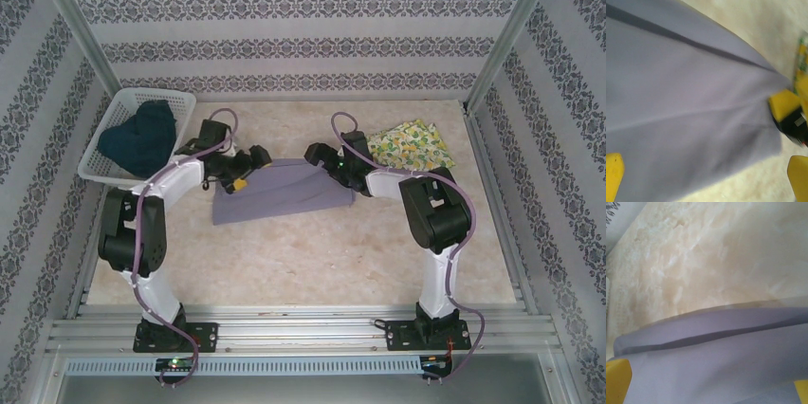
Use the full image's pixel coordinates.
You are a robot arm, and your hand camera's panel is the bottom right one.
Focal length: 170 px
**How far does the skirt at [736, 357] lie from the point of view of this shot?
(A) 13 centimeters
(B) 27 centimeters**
(A)

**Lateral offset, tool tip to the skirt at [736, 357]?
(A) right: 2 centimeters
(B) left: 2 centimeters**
(A)

